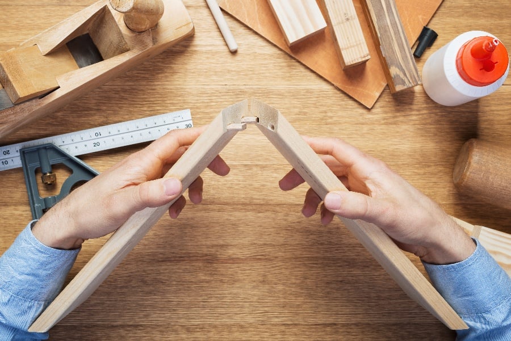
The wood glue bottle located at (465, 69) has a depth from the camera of 546 mm.
